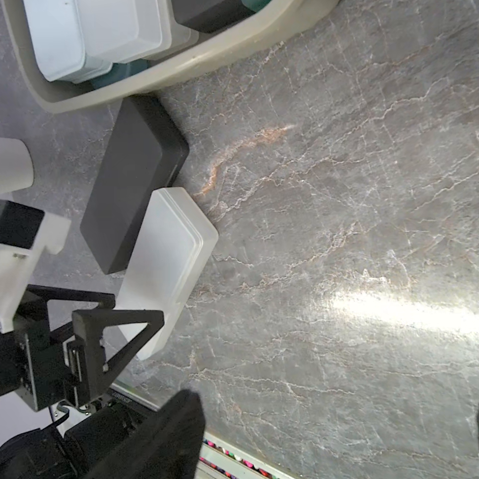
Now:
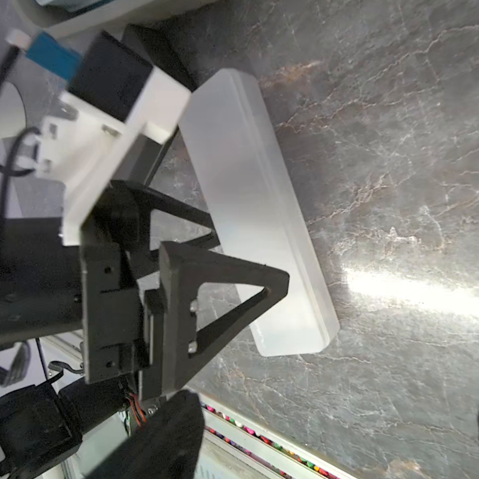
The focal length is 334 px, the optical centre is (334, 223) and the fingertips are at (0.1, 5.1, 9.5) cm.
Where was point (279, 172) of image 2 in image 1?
[263, 222]
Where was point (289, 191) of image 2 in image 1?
[273, 238]
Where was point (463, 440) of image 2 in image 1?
[442, 464]
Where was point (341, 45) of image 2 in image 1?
[311, 111]
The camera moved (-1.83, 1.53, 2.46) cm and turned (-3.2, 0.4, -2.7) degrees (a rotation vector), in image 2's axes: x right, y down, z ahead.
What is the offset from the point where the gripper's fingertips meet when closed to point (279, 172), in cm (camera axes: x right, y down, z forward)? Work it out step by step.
In image 1: (263, 222)
Lens distortion: small, but non-square pixels can throw off triangulation
Estimated depth ≈ 23.4 cm
Right of the camera ≈ -3.9 cm
Down from the camera ≈ -3.3 cm
Offset = (right, down, depth) - fingertips = (-3.9, -3.3, 23.4) - (0.1, 5.1, 9.5) = (-4.0, -8.4, 13.9) cm
Between the fingers? no
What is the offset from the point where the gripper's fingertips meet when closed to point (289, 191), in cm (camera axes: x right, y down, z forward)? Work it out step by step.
In image 1: (273, 238)
Lens distortion: small, but non-square pixels can throw off triangulation
Estimated depth ≈ 23.8 cm
Right of the camera ≈ -3.2 cm
Down from the camera ≈ -2.1 cm
Offset = (right, down, depth) - fingertips = (-3.2, -2.1, 23.8) - (0.1, 5.1, 9.5) = (-3.3, -7.2, 14.3) cm
Between the fingers? no
